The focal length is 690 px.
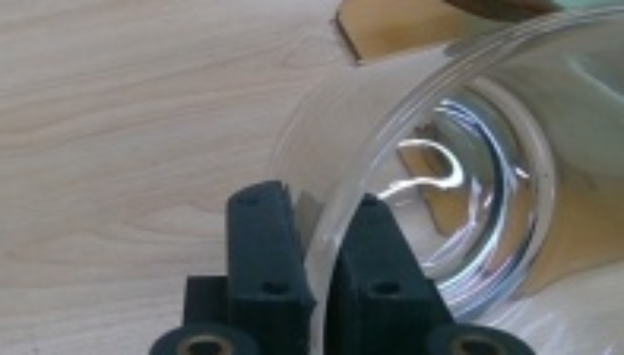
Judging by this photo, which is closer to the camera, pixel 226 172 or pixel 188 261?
pixel 188 261

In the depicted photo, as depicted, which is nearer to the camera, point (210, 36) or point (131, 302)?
point (131, 302)

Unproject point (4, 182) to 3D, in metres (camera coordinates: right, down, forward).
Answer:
(-0.108, 0.002, 0.230)

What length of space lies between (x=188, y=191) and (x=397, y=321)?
0.17m

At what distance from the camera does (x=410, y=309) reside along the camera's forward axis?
0.08 metres

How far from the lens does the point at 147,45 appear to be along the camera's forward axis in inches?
10.69

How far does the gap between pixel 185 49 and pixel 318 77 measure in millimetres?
54

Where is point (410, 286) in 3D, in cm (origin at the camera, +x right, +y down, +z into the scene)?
(1.1, 1.3, 8.4)

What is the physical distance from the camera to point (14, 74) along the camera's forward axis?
10.02 inches

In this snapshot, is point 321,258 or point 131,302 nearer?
point 321,258

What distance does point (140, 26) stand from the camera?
0.906 feet

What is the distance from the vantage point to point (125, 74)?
0.26 meters

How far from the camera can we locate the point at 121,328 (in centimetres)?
21.1

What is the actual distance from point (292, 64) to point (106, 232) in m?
0.10

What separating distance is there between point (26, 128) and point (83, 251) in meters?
0.06

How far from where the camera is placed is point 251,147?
0.25m

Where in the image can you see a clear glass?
(587, 283)

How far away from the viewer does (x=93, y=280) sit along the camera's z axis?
0.22 meters
